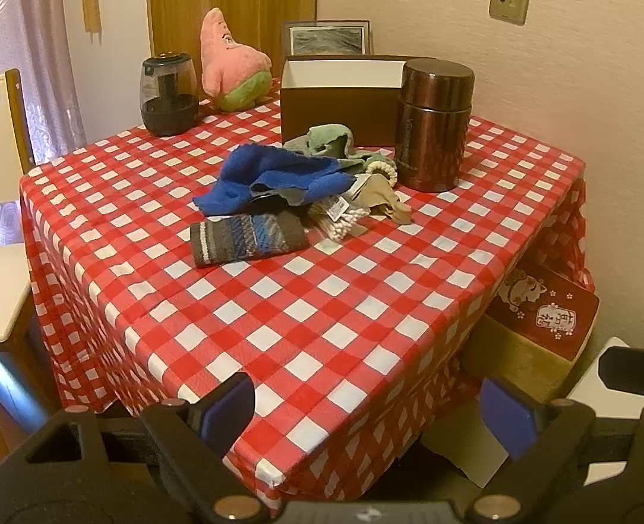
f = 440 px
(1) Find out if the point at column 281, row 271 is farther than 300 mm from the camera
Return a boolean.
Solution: true
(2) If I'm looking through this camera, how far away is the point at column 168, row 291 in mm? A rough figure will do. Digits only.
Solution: 510
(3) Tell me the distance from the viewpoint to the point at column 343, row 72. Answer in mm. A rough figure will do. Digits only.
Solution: 944
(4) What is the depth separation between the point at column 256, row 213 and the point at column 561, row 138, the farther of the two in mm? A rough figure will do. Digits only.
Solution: 227
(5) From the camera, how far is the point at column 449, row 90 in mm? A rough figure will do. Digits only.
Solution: 593
